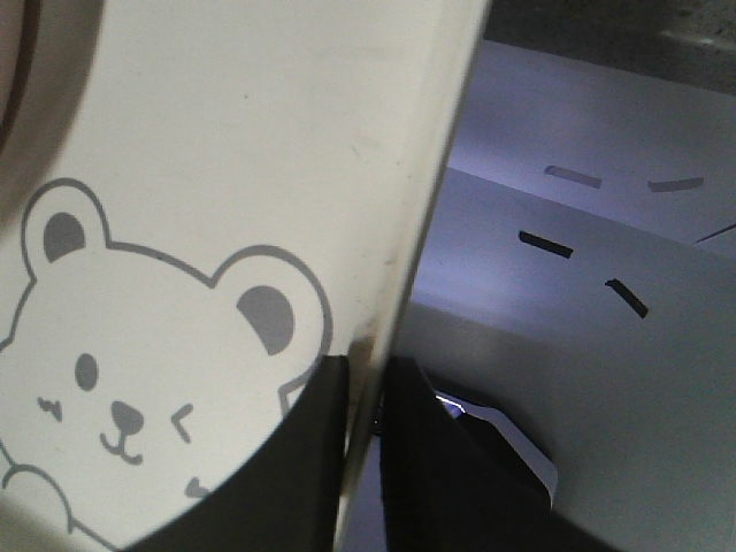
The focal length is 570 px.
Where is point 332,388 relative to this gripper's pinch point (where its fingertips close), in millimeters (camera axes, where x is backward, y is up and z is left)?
(21, 7, 6)

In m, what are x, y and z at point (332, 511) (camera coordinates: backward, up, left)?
(-0.086, -0.038, 0.005)

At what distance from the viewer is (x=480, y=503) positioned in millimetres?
68

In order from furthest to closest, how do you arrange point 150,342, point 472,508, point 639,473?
1. point 639,473
2. point 150,342
3. point 472,508

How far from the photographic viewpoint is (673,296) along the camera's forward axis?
2.951 ft

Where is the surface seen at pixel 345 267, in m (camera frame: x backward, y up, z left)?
(-0.136, -0.003, 0.005)

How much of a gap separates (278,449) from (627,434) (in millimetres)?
1000

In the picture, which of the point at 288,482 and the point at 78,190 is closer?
the point at 288,482

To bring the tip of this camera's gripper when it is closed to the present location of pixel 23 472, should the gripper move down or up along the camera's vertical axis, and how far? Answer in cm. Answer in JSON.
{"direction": "down", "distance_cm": 3.7}

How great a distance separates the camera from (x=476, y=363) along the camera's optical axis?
1019mm

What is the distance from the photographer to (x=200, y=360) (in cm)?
15.0

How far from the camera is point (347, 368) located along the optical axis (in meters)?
0.111

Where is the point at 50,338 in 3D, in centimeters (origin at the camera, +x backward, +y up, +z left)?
(-17.2, -2.5, 9.5)

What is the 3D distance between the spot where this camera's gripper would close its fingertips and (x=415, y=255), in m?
0.033

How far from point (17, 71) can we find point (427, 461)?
16.0cm

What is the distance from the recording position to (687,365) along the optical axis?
93.5 centimetres

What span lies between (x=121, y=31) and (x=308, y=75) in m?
0.057

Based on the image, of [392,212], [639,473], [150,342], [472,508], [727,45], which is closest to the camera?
[472,508]

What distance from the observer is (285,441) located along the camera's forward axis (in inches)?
3.26

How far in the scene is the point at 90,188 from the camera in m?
0.165

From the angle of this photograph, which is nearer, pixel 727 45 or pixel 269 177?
pixel 269 177

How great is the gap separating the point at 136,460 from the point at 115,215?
2.70 inches

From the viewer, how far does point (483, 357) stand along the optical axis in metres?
1.013

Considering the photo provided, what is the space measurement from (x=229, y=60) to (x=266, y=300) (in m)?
0.062

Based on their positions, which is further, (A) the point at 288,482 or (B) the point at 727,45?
(B) the point at 727,45

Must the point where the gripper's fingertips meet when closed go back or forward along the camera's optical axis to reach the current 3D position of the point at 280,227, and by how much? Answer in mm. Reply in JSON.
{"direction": "forward", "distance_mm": 22}

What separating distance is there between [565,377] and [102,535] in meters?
0.871
